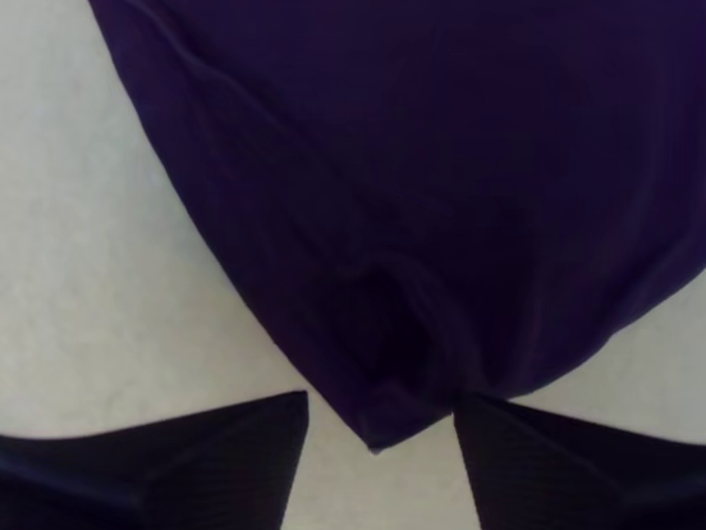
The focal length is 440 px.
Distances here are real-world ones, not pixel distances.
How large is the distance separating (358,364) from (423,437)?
4.6 centimetres

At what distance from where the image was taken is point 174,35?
0.112 meters

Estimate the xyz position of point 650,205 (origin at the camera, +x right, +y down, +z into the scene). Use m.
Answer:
(0.110, -0.024, 0.136)

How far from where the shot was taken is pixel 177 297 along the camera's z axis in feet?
0.433

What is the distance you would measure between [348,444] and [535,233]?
0.320 ft

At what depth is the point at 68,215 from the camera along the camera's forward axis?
0.399 ft

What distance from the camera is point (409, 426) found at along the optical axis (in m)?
0.145

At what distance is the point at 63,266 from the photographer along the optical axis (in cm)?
12.4

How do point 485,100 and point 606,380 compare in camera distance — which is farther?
point 606,380

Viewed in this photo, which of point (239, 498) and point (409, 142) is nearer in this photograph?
point (239, 498)

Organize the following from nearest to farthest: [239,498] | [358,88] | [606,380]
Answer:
[239,498]
[358,88]
[606,380]

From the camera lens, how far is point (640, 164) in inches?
5.22

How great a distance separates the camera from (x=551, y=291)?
0.445 ft

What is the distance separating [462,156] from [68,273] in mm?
131

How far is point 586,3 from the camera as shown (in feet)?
0.391

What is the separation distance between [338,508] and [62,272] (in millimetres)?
134

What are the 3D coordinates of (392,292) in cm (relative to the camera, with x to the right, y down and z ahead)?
(1.1, 0.8, 12.9)

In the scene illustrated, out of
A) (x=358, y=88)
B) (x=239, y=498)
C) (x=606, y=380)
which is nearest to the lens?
(x=239, y=498)

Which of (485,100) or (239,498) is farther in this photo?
(485,100)

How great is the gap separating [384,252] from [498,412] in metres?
0.060

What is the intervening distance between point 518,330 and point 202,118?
0.118m

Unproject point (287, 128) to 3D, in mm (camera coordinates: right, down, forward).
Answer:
(-19, -39, 120)

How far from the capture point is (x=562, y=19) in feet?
0.394
